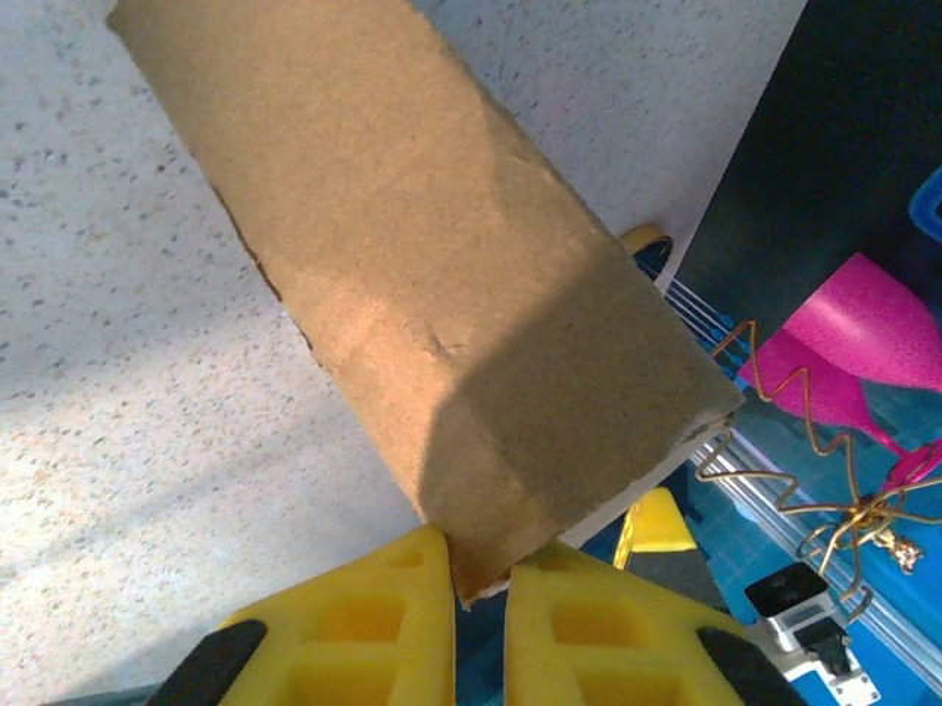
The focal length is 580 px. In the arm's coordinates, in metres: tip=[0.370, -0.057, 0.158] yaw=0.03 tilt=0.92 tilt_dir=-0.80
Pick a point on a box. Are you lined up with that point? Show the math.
Box: at (412, 280)
Where the gripper would land if lowered straight down: (415, 487)
Gap right in the image ≈ 0.020 m
Gap up in the image ≈ 0.018 m
Image right, in the arm's axes = (cos(yaw), sin(yaw)) = (cos(0.03), sin(0.03)) = (1.000, 0.030)
Image up, in the arm's axes = (-sin(yaw), cos(yaw)) = (-0.030, 1.000)
Move = gap right × image right + gap up × image up = 0.020 × (1.000, 0.030) + 0.018 × (-0.030, 1.000) = (0.019, 0.019) m
New position = tip + move = (0.370, -0.057) + (0.019, 0.019) = (0.389, -0.038) m
Length of the move = √(0.019² + 0.019²) = 0.027 m
Lined up (within 0.02 m)? 0.027 ≥ 0.02, so no
